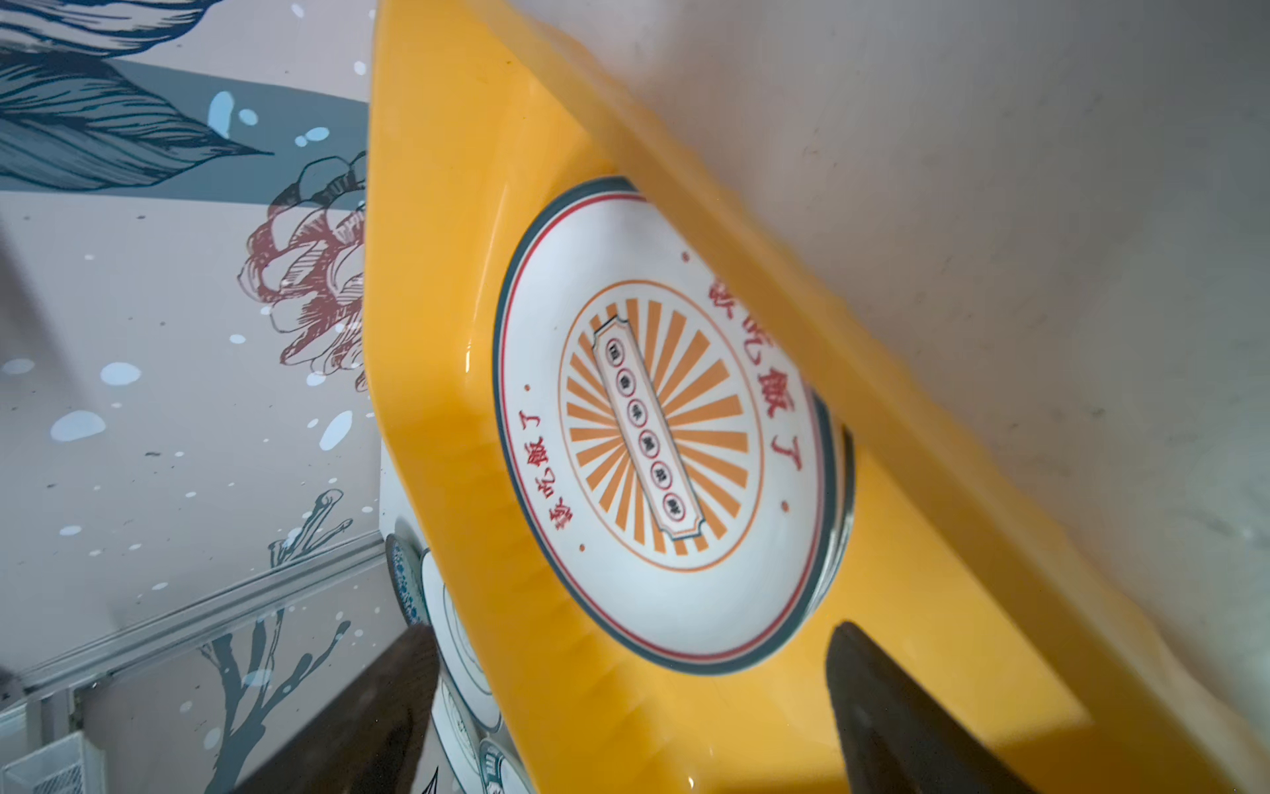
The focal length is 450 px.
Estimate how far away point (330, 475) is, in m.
0.600
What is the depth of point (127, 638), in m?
0.555
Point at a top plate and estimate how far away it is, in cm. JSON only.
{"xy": [677, 448], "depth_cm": 17.5}
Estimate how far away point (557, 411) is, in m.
0.223
